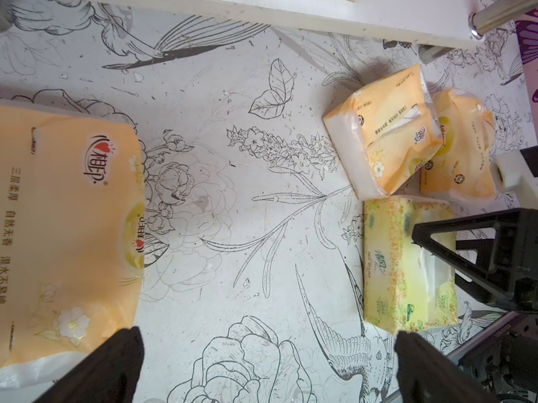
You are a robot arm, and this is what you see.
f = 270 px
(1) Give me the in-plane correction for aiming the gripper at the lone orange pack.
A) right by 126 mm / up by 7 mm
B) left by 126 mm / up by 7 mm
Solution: B
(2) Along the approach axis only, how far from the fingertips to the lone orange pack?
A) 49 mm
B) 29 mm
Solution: A
